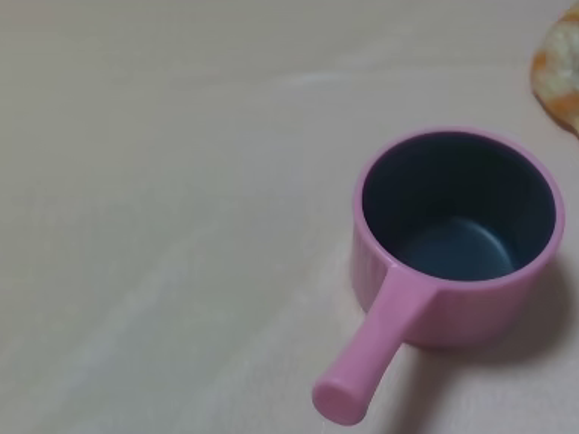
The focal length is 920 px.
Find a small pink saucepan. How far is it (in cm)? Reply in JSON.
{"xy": [460, 239], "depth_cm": 44.1}
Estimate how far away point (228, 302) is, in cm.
43.0
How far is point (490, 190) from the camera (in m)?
0.423
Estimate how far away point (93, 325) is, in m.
0.426
